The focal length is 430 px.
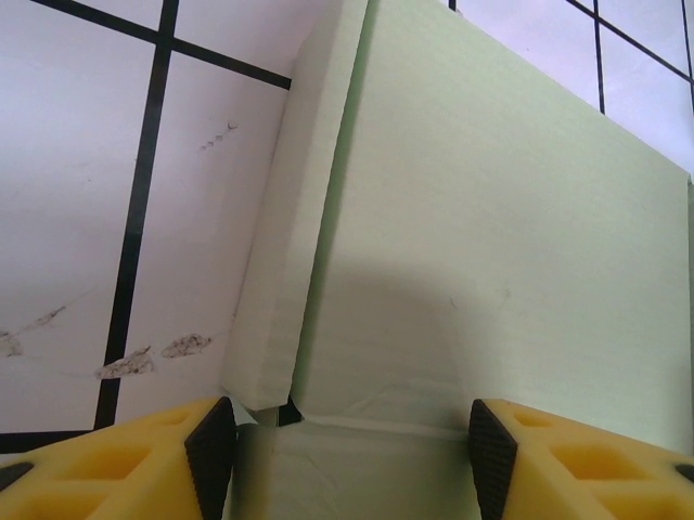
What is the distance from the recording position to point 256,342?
0.276 ft

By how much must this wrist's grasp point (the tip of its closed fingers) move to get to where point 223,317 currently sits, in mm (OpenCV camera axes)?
(-33, -20, 17)

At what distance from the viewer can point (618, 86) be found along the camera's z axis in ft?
0.738

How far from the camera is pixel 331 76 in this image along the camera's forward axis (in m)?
0.090

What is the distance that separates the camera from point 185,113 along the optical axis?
11.3cm

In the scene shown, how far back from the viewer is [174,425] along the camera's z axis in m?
0.077

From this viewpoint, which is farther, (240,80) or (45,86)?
(240,80)

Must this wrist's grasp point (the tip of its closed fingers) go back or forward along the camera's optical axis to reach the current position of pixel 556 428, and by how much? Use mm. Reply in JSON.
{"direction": "back", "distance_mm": 19}

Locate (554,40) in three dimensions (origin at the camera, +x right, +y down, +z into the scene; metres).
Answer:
(0.100, -0.106, 0.202)

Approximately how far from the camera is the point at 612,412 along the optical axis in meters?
0.127

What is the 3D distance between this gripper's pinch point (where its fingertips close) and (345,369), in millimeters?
17

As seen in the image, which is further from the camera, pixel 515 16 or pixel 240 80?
pixel 515 16

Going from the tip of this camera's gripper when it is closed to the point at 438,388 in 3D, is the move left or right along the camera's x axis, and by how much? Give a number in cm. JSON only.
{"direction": "right", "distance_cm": 1.9}

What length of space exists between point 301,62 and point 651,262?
0.433ft

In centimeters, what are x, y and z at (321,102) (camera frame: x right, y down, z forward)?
(-0.5, -3.3, 8.9)

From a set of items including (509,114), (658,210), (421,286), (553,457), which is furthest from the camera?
(658,210)

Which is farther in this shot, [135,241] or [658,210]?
[658,210]

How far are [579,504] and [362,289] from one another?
1.92 inches

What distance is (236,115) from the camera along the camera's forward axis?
12.0 centimetres

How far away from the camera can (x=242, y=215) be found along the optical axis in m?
0.117

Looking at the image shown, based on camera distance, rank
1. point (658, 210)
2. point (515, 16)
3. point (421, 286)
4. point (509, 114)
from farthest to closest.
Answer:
point (515, 16), point (658, 210), point (509, 114), point (421, 286)

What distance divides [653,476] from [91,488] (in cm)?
7.9

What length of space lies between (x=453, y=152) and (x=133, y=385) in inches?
3.68

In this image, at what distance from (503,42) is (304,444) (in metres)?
0.182

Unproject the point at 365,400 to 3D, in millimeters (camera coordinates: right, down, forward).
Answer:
(4, 27, 84)

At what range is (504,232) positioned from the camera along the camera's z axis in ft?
0.362

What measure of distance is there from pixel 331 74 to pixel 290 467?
0.078 meters
